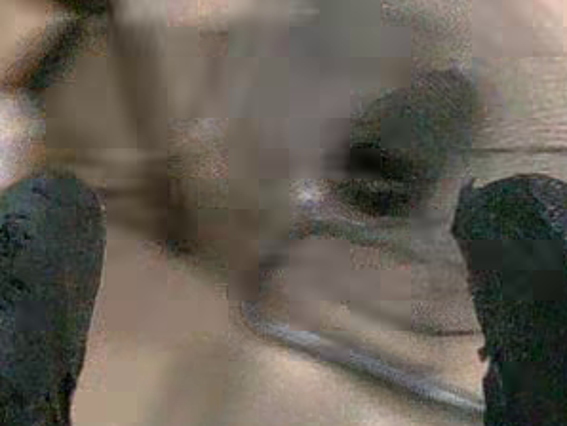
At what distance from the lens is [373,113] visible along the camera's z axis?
888 mm

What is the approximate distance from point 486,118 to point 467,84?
43 millimetres

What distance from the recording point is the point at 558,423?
0.08m

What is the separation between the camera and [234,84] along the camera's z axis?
91.2 centimetres

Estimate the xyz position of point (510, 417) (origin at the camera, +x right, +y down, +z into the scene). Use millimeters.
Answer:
(24, 22, 88)

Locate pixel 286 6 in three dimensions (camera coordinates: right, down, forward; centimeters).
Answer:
(0.3, -23.7, 86.8)

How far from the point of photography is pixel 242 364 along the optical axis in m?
0.98

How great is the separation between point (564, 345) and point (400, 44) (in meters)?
0.82

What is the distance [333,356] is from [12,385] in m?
0.91

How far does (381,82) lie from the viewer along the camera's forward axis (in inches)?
35.46

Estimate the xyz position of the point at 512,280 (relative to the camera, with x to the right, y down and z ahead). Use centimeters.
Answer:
(2.6, 0.7, 9.0)

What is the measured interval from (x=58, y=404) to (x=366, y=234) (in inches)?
33.36

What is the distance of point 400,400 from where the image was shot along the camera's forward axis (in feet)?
3.00

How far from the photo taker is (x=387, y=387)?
36.60 inches

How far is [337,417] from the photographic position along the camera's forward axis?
910 millimetres

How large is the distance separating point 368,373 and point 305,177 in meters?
0.25

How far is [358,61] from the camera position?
89.4 cm

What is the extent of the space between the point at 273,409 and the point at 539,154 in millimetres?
417
